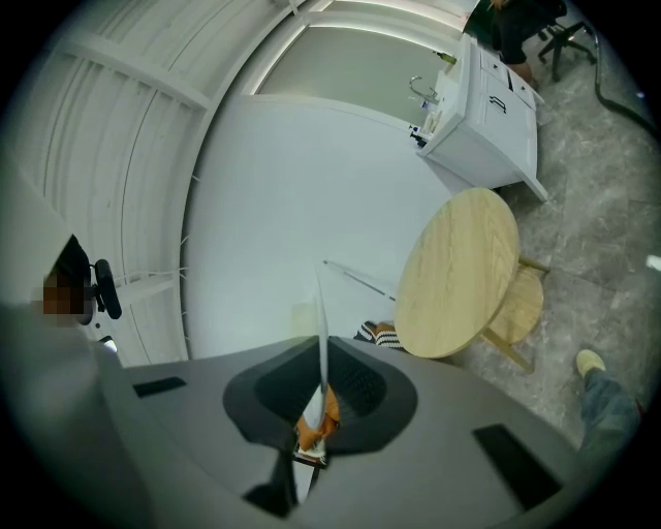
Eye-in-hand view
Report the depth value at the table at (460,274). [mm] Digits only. 324
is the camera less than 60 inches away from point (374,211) yes
